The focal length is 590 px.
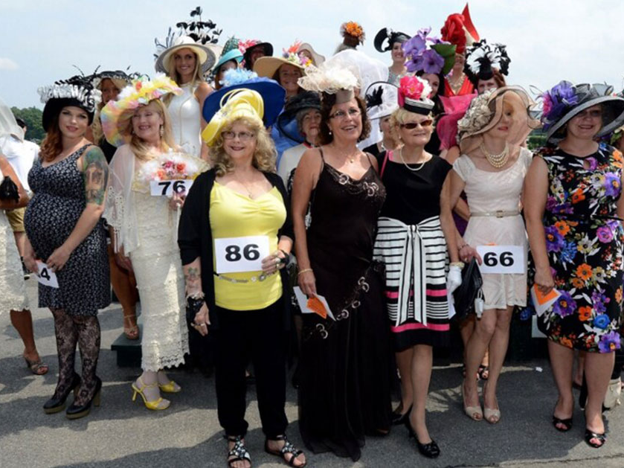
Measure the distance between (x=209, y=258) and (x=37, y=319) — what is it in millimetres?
4150

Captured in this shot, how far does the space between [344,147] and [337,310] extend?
0.89m

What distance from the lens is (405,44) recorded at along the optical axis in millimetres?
4306

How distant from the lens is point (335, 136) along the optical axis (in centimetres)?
322

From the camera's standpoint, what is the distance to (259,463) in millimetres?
3208

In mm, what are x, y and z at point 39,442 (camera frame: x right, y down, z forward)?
(-1606, 1228, 3494)

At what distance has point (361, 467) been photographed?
3.17 m

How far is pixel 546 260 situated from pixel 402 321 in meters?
0.93

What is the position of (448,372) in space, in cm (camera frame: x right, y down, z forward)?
(107, 108, 460)

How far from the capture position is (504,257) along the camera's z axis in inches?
136

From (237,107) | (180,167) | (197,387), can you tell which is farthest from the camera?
(197,387)

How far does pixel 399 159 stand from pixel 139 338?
268 centimetres

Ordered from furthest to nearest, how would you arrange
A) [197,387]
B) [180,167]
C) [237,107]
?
1. [197,387]
2. [180,167]
3. [237,107]

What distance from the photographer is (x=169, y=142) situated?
12.6 ft

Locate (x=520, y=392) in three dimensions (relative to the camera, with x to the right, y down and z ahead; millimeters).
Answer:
(1484, 1128, 4185)

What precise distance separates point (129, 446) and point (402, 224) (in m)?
2.03

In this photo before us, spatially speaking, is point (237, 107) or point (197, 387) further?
point (197, 387)

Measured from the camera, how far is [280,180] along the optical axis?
3181mm

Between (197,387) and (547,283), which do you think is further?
(197,387)

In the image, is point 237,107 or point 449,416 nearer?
point 237,107

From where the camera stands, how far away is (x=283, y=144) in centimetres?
435

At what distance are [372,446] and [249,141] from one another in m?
1.85

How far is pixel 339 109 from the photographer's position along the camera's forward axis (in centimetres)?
315
